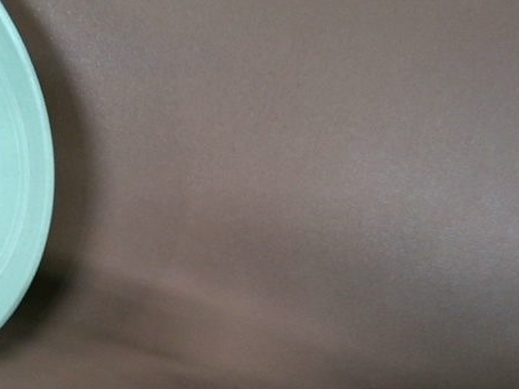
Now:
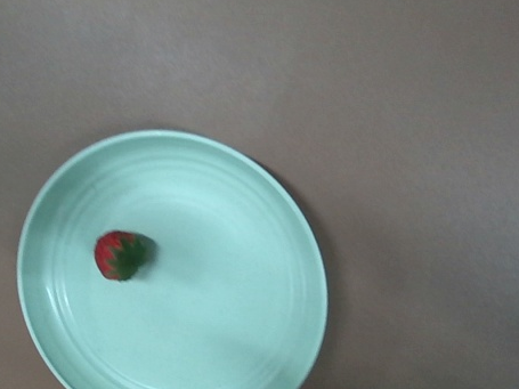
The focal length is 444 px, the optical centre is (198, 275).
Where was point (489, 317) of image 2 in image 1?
[292, 134]
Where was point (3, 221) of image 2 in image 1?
out of view
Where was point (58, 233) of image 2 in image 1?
out of view
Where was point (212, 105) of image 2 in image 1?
out of view
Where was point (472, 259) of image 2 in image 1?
[255, 51]
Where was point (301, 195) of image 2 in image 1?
out of view
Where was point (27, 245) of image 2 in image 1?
out of view
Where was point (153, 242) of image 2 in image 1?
out of view
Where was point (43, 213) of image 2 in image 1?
out of view
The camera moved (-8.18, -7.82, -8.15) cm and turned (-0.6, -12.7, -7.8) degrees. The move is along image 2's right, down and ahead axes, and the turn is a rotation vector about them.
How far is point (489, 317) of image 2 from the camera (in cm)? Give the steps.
Same point in image 1: (292, 134)
Lens distortion: small
With the camera's turn undone = (292, 134) rotated by (0.6, 12.7, 7.8) degrees = (423, 139)
Shift in y = 139 - 317 = -178 px
Pixels from centre = 139 - 275 = -136 px
Depth = (focal length * move down - pixels from centre * move ahead) / shift = (444 * (-7.82) - (-136) * (-8.15)) / (-178) = (-3472.08 - 1108.4) / (-178) = -4580.48 / (-178) = 25.7 cm
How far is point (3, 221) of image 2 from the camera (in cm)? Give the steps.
Same point in image 1: out of view, so can't triangulate
Estimated depth ≈ 31.5 cm
